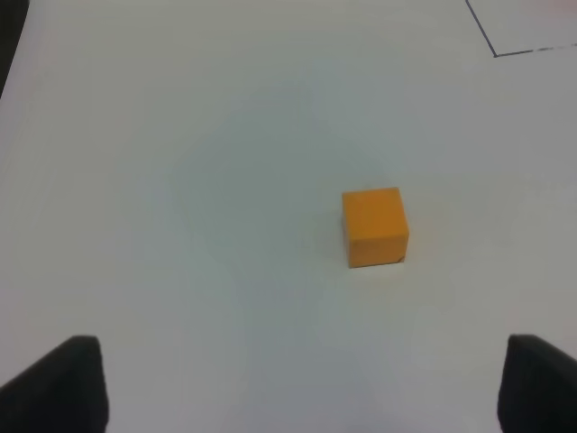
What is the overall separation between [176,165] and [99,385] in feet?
1.12

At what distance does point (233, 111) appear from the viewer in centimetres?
47.9

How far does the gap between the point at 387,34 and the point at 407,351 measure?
0.31 metres

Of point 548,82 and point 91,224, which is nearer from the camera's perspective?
point 91,224

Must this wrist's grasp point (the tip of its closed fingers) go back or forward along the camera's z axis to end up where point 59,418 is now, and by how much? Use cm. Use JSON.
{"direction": "back", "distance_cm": 1.9}

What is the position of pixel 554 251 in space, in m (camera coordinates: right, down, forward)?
(0.183, 0.022, 0.387)

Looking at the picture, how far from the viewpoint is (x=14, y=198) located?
441 millimetres

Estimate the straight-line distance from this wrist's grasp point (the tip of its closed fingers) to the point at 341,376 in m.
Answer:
0.24

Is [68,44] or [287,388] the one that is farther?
[68,44]

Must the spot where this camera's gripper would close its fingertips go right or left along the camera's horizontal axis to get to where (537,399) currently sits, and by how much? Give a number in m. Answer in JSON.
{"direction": "right", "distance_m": 0.042}

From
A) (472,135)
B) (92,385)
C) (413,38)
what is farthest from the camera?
(413,38)

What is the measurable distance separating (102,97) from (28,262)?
169 millimetres

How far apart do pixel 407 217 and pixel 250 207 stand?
0.12 meters

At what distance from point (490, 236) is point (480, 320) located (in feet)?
0.22

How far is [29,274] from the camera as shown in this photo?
40.3cm

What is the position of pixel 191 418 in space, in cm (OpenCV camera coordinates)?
(-6.3, 12.3, 34.2)

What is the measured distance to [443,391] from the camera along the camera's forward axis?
13.38 inches

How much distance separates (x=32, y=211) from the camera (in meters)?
0.43

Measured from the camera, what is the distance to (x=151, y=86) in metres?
0.50

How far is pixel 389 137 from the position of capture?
17.83 inches

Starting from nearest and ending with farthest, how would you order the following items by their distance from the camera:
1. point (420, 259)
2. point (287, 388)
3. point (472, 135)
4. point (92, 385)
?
point (92, 385) < point (287, 388) < point (420, 259) < point (472, 135)

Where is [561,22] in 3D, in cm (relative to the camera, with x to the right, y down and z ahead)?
(24.9, -18.4, 51.3)

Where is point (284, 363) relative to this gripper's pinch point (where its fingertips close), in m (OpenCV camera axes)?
(-0.009, 0.063, 0.233)

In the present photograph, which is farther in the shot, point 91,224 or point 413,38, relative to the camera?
point 413,38

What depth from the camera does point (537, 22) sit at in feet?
1.69

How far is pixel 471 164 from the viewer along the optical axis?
43.3cm

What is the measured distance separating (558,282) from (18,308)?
14.72 inches
